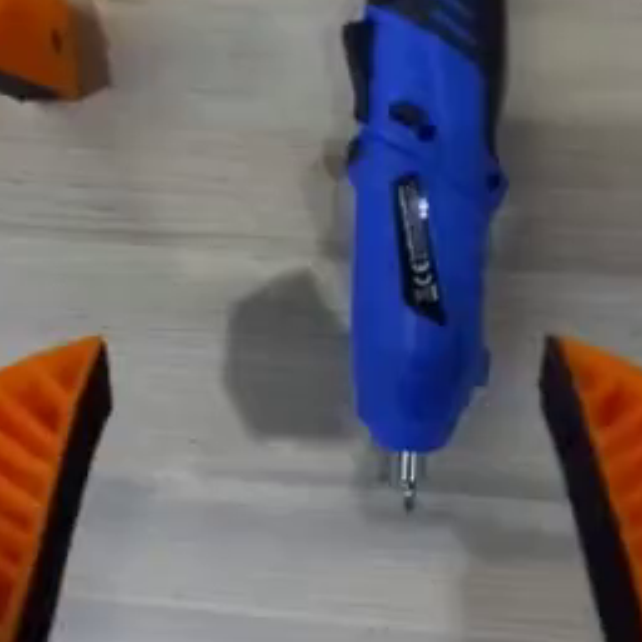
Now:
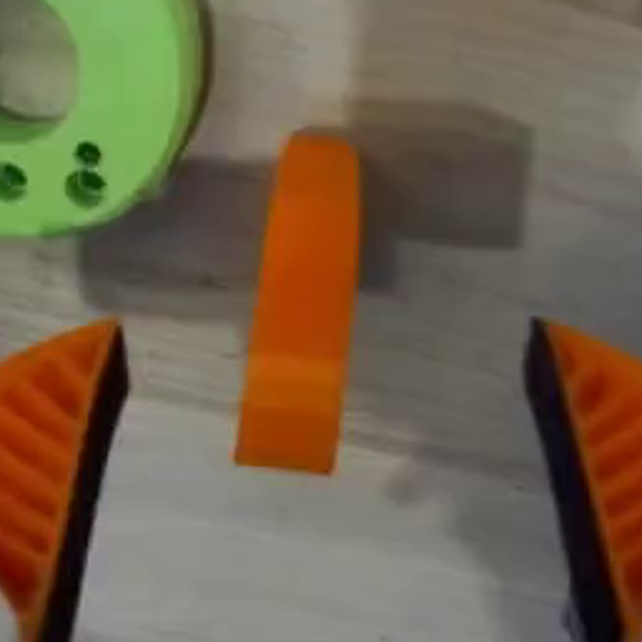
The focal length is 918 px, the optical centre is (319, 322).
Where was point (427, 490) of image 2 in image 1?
[191, 274]
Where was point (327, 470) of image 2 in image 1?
out of view
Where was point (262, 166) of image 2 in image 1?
hidden
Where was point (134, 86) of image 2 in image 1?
out of view
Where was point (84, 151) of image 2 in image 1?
out of view
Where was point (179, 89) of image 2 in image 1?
out of view
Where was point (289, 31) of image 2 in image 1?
out of view
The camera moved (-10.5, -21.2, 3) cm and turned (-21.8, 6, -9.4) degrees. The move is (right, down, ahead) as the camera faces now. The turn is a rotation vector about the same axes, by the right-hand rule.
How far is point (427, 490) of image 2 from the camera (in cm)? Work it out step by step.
In image 1: (191, 274)
Lens distortion: small
With the camera's turn undone = (191, 274) rotated by (21.8, -6, 9.4) degrees = (114, -139)
Shift in y = -139 − 490 = -629 px
Pixels from centre = -139 − 322 = -461 px
Depth = (focal length × move down − pixels from centre × move ahead) / shift = (918 × (-21.2) − (-461) × 3) / (-629) = (-19461.6 − (-1383)) / (-629) = -18078.6 / (-629) = 28.7 cm
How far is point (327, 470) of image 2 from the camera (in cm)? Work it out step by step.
In image 1: out of view, so can't triangulate
Depth ≈ 17.4 cm
